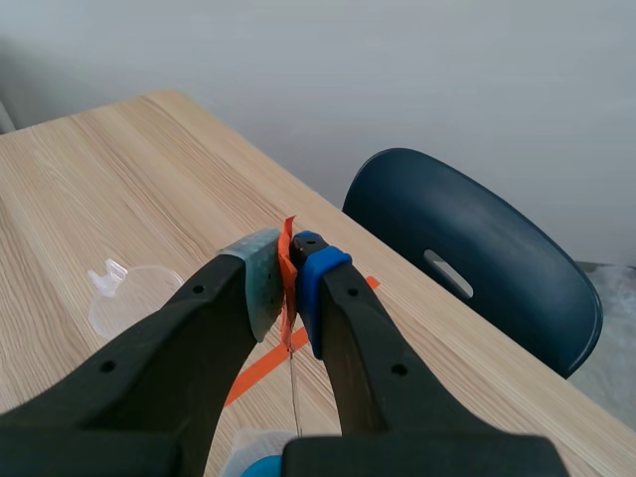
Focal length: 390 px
farther from camera: point <397, 394> than point <21, 361>? -> No.
Distance of point <377, 172> from the lens? Roughly is fine. -> 67 cm, roughly.
Looking at this photo, what's the depth of point <257, 364>? Roughly is fine. -> Estimated at 45 cm.
In this picture, how far from the camera is point <511, 268>? Roughly is fine. -> Looks like 56 cm.
Is point <121, 46> nearer to the point the photo was taken from than point <504, 194>? -> Yes.
